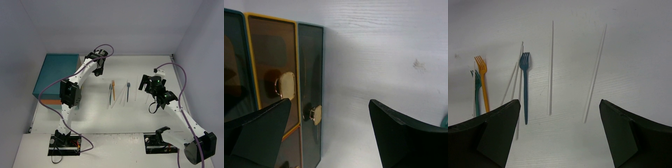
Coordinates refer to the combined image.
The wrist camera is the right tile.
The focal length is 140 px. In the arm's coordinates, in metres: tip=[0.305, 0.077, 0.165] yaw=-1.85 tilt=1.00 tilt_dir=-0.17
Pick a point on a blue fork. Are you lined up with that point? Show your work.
Blue fork: pixel (525, 89)
Going straight down, the gripper lands at: (572, 102)
Offset right in the picture ≈ -0.113 m
Offset up in the picture ≈ 0.031 m
Picture right, in the arm's axes = (cos(yaw), sin(yaw)) = (cos(-1.85), sin(-1.85)) = (-0.276, -0.961)
Picture up, in the arm's axes = (-sin(yaw), cos(yaw)) = (0.961, -0.276)
Move = offset right * picture right + offset up * picture up = -0.113 * (-0.276, -0.961) + 0.031 * (0.961, -0.276) = (0.061, 0.100) m
Target = tip + move = (0.305, 0.077) + (0.061, 0.100) = (0.366, 0.177) m
Distance to move = sqrt(0.061^2 + 0.100^2) = 0.117 m
Lined up (within 0.02 m)? 0.117 >= 0.02, so no
